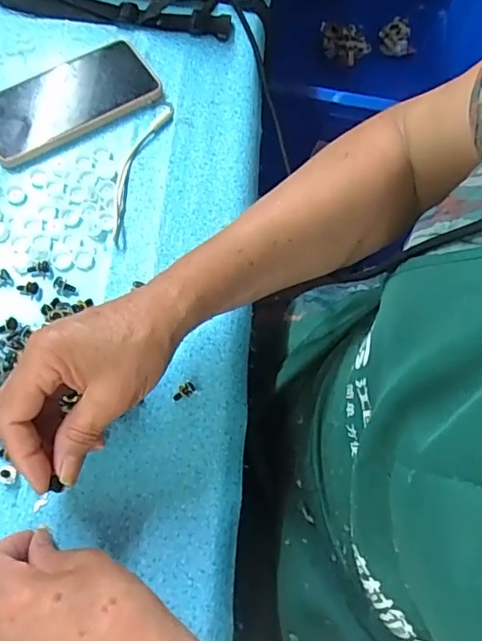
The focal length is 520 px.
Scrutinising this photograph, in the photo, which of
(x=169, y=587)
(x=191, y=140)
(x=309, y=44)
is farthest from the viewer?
(x=309, y=44)

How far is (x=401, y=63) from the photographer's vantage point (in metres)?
1.316

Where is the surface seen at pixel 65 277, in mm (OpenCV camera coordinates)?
(-141, -34, 407)

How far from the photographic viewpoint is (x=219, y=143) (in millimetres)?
461

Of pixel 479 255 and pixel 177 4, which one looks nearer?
pixel 479 255

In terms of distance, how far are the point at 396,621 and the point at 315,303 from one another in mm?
301

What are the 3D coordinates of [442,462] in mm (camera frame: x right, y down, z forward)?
(82, 58, 227)

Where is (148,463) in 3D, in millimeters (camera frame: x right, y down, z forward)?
(-66, 101, 375)

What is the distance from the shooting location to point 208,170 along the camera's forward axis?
453mm

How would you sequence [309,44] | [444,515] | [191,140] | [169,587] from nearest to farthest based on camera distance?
1. [444,515]
2. [169,587]
3. [191,140]
4. [309,44]

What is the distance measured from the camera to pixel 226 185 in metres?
0.451

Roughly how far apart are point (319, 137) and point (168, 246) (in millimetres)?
534

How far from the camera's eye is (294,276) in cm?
36.7

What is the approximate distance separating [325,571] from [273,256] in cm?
26.8

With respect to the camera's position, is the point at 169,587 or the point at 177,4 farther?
the point at 177,4

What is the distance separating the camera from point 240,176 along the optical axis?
1.499ft

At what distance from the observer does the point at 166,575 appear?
0.354 metres

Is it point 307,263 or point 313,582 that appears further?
point 313,582

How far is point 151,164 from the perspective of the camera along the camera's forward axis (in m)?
0.447

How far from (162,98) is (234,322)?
0.223m

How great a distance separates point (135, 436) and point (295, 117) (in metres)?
0.607

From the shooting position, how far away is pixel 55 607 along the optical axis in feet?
0.873

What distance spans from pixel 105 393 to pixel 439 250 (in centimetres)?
18.8
